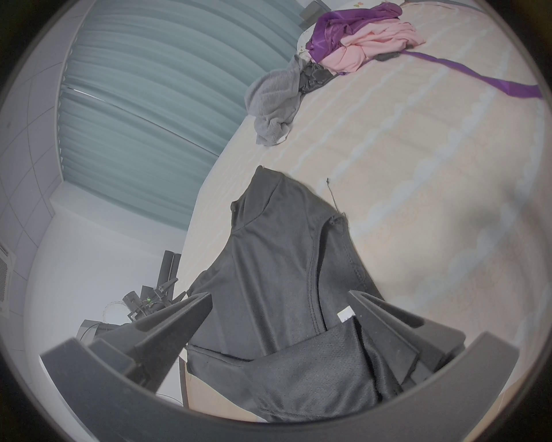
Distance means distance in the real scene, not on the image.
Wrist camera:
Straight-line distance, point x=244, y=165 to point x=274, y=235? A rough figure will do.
0.35 metres.
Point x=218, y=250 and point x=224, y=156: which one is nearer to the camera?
Point x=218, y=250.
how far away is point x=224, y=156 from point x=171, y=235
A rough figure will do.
2.04 metres.
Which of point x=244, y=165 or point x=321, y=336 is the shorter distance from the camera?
Point x=321, y=336.
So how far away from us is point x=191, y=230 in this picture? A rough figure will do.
0.94 metres.
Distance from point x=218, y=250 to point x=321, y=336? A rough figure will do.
0.34 metres.
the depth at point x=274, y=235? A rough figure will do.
0.21 metres.
